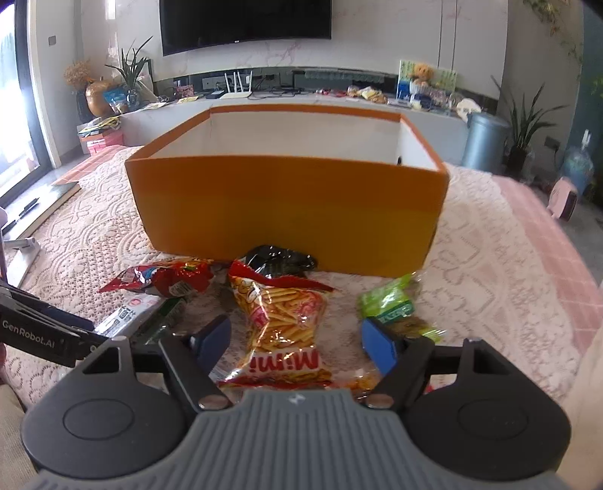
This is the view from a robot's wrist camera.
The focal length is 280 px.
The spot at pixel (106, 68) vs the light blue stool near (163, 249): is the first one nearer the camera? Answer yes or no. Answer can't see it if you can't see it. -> can't see it
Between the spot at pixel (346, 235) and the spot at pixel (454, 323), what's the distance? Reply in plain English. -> About 0.135 m.
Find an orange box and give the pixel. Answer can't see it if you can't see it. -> (286, 204)
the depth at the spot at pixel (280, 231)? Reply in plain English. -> 0.253 m from the camera.
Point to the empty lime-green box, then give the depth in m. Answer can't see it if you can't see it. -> can't see it
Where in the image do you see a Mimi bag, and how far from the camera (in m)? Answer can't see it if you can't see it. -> (286, 320), 0.176 m
